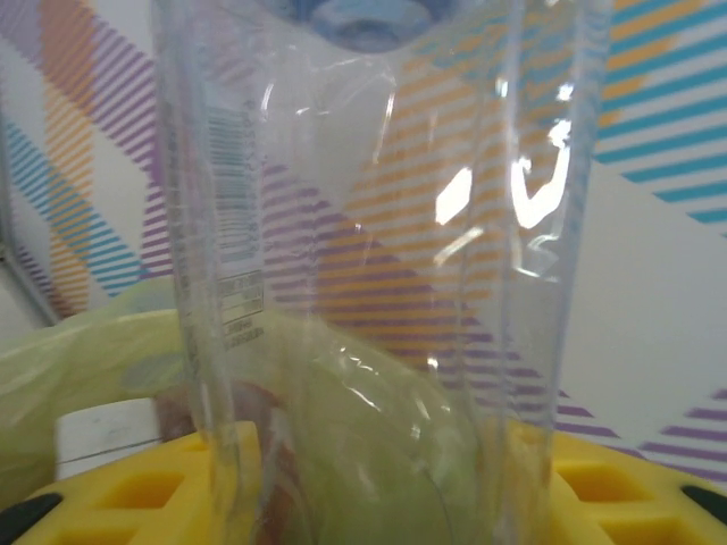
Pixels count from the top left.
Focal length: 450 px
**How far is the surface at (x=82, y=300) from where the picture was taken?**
20.3 in

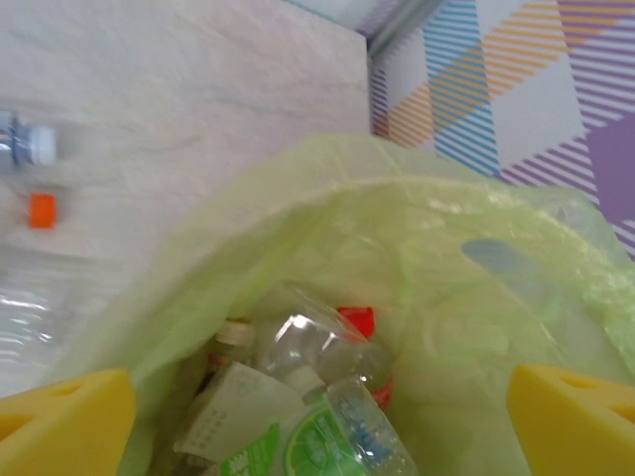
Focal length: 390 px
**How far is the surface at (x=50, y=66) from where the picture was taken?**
14.9 in

